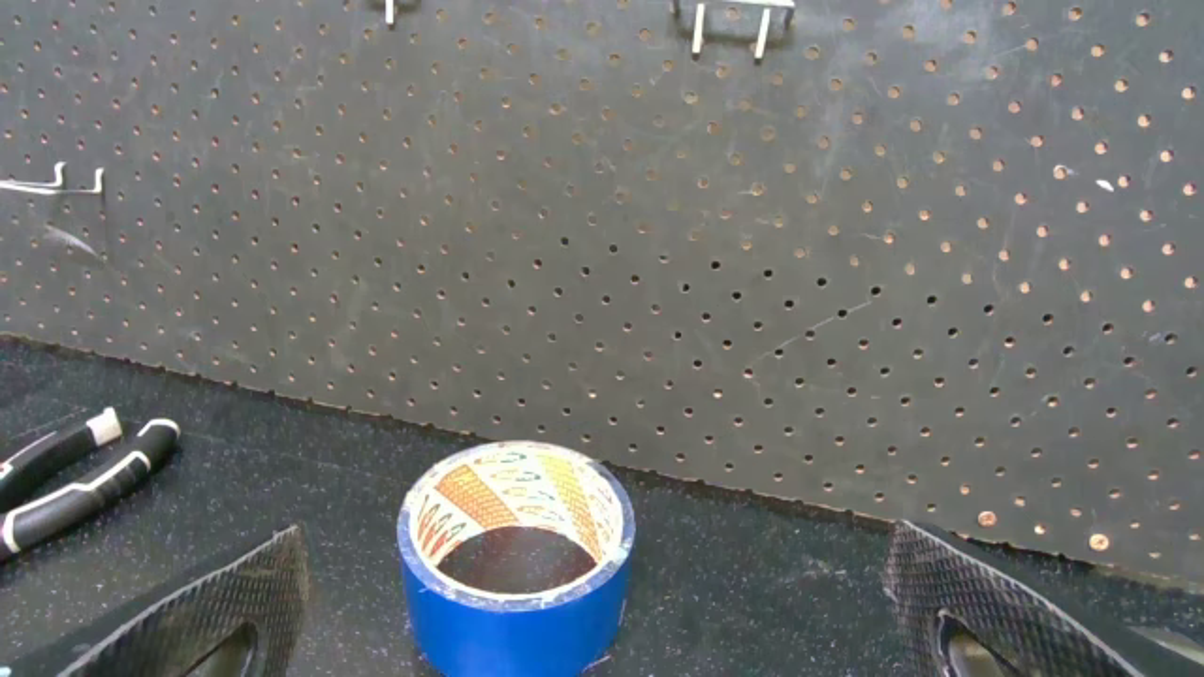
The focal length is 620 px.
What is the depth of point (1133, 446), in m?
0.29
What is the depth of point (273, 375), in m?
0.37
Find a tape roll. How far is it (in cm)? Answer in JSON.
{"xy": [508, 482], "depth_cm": 27.9}
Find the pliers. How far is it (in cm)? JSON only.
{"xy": [40, 518], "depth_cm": 26.9}
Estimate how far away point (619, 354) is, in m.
0.33
